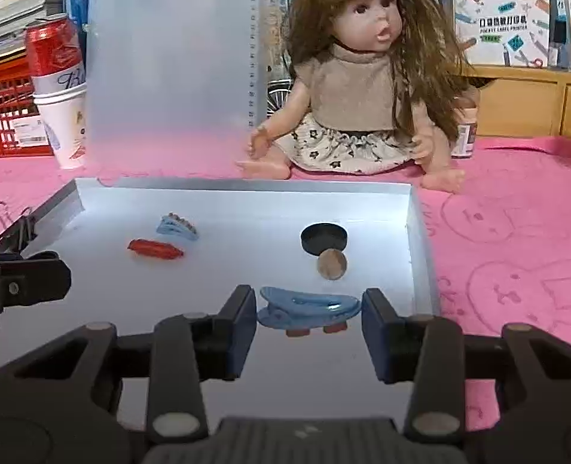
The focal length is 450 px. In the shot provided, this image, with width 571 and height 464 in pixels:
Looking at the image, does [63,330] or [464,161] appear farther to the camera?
[464,161]

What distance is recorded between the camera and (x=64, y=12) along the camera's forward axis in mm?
473

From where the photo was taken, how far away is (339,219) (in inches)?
13.54

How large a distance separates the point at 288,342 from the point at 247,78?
294mm

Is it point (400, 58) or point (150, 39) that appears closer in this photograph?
point (400, 58)

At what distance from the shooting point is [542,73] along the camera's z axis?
41.9 centimetres

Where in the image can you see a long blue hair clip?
(310, 307)

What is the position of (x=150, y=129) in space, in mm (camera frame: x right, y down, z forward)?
(-149, -111, 467)

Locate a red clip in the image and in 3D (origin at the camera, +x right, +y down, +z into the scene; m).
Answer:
(155,250), at (-0.095, 0.014, 0.315)

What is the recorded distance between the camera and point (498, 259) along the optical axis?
0.293 m

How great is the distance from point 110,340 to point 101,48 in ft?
1.561

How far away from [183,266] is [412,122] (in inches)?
9.36

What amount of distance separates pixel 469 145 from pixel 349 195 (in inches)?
7.16

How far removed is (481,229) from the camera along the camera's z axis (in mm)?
327

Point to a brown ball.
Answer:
(332, 265)

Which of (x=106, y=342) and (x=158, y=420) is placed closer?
(x=158, y=420)

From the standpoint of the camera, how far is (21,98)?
0.521 m

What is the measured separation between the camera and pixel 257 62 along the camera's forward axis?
431 millimetres

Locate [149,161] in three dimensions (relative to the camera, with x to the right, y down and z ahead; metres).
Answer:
(-0.150, -0.076, 0.472)

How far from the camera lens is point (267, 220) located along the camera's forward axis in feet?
1.154
